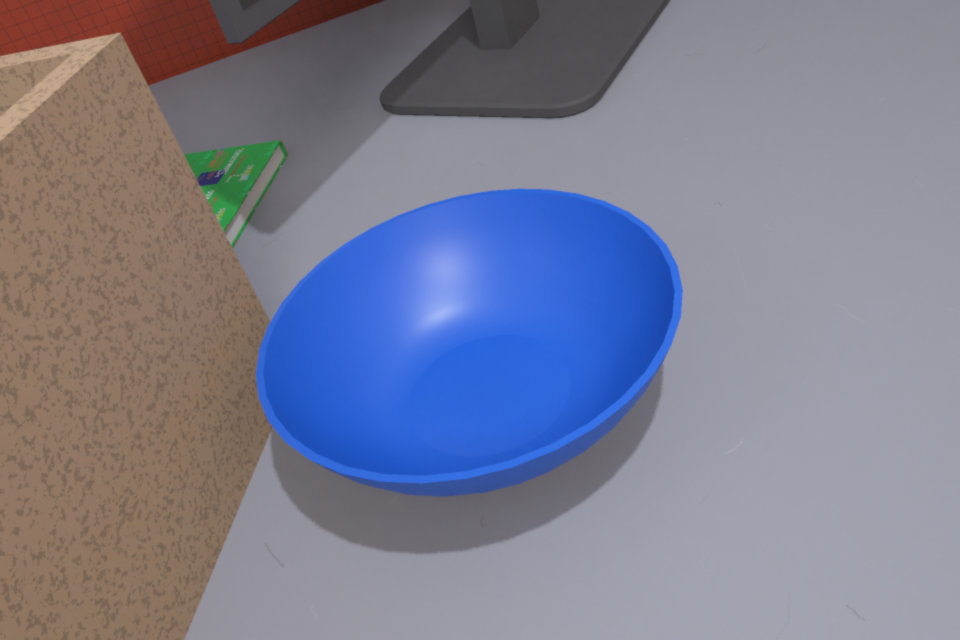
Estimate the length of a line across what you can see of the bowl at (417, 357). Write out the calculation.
Real span ≈ 16.2 cm
Endpoints: (259, 397), (682, 291)
Span in the image = √((682 - 259)² + (397 - 291)²) = 436 px
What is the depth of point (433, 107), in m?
0.57
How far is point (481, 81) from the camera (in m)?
0.58
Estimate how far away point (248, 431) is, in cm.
35.2
